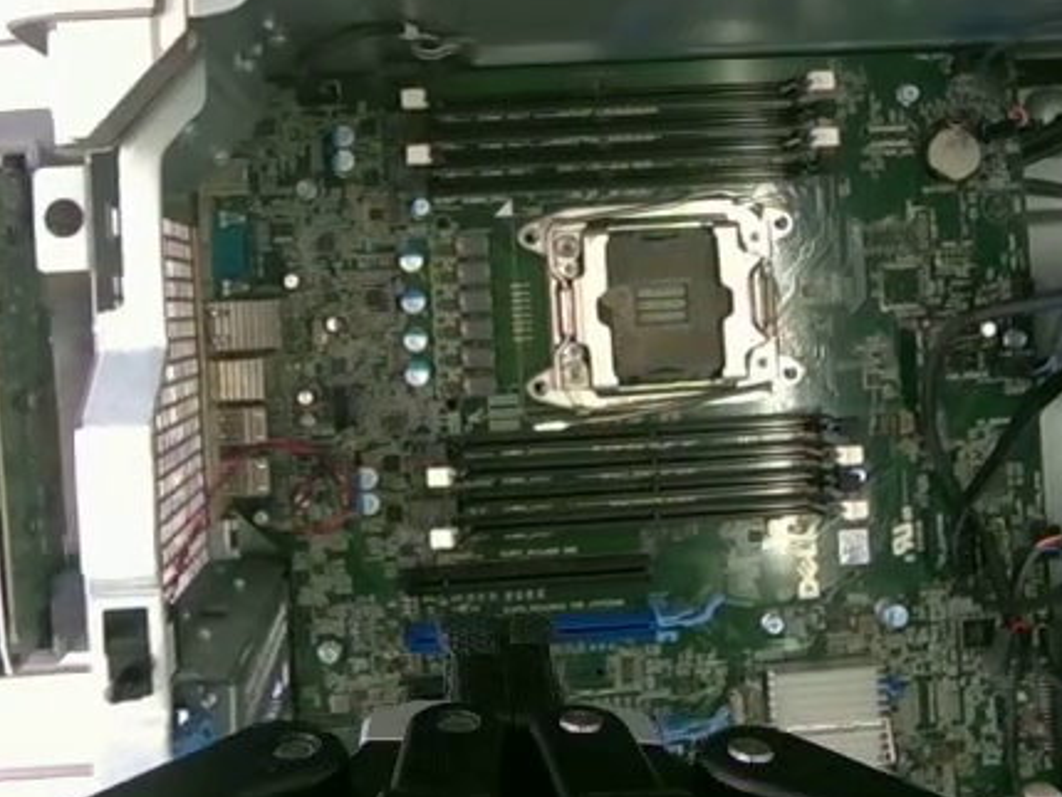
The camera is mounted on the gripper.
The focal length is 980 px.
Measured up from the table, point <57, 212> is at 147 mm.
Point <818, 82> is 29 mm above the table.
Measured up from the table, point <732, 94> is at 16 mm.
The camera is 371 mm above the table.
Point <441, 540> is 24 mm above the table.
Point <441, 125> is 19 mm above the table.
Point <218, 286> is 28 mm above the table.
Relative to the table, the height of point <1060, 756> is 0 mm.
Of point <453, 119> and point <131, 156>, point <453, 119> is lower.
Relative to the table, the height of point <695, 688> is 0 mm.
